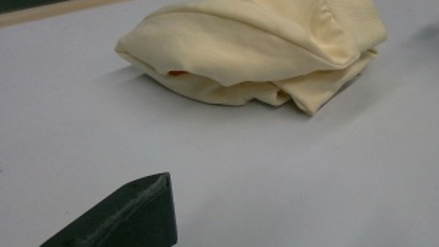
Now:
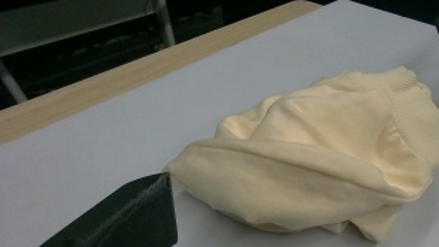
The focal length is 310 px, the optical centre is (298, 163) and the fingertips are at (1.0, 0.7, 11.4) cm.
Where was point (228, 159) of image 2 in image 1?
[170, 20]
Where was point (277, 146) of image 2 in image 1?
[212, 2]
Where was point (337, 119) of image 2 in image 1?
out of view
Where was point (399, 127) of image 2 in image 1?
[330, 7]
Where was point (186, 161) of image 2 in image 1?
[136, 31]
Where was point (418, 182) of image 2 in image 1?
[345, 54]
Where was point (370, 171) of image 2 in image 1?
[294, 26]
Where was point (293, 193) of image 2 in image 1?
[225, 45]
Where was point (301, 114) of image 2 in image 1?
out of view
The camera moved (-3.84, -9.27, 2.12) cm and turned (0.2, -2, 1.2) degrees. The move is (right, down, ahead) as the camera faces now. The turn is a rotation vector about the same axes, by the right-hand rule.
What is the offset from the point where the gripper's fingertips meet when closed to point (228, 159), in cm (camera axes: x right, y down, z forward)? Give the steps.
Match in image 1: (170, 20)
Lens distortion: small
Corrected for the turn = (170, 20) rotated by (-0.2, 2, -1.2) degrees = (180, 26)
Disparity in y = 26 − 159 = -133 px
Pixels from centre = 26 − 163 = -137 px
Depth = (focal length × move down − pixels from centre × move ahead) / disparity = (310 × (-9.27) − (-137) × 2.12) / (-133) = (-2873.7 − (-290.44)) / (-133) = -2583.26 / (-133) = 19.4 cm
Right of the camera = (x − centre x) × depth / focal length = (228 − 298) × 19.4 / 310 = -4.4 cm
Down from the camera = (y − centre y) × depth / focal length = (159 − 163) × 19.4 / 310 = -0.3 cm
From the fingertips = (right, down, depth) − fingertips = (-4.4, -0.3, 19.4) − (1.0, 0.7, 11.4) = (-5.4, -1.0, 8.0) cm
Is that point where the fingertips would close? no
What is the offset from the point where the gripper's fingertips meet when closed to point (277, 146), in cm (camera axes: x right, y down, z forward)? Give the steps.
Match in image 1: (212, 2)
Lens distortion: small
Corrected for the turn = (212, 2) rotated by (-0.2, 2, -1.2) degrees = (220, 7)
Disparity in y = 7 − 146 = -139 px
Pixels from centre = 7 − 163 = -156 px
Depth = (focal length × move down − pixels from centre × move ahead) / disparity = (310 × (-9.27) − (-156) × 2.12) / (-139) = (-2873.7 − (-330.72)) / (-139) = -2542.98 / (-139) = 18.3 cm
Right of the camera = (x − centre x) × depth / focal length = (277 − 298) × 18.3 / 310 = -1.2 cm
Down from the camera = (y − centre y) × depth / focal length = (146 − 163) × 18.3 / 310 = -1.0 cm
From the fingertips = (right, down, depth) − fingertips = (-1.2, -1.0, 18.3) − (1.0, 0.7, 11.4) = (-2.2, -1.7, 6.9) cm
Is that point where the fingertips would close? no
